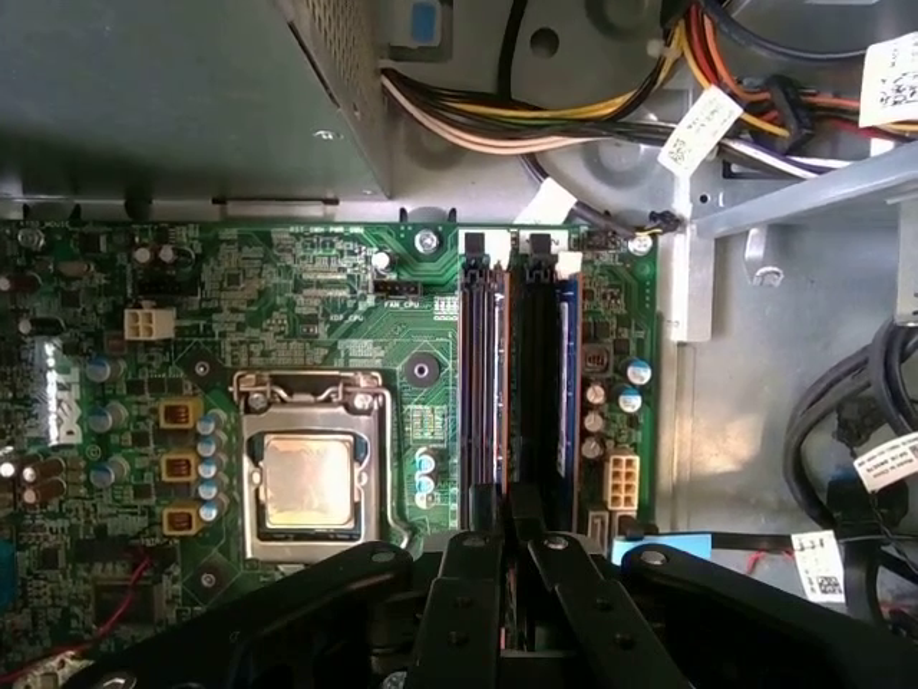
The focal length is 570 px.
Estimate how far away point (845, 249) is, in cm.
21.0
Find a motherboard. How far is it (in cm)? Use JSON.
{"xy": [240, 401], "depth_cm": 19.0}
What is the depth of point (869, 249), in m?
0.210
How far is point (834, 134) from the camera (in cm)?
19.0
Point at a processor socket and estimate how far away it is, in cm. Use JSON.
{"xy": [307, 470], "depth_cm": 19.1}
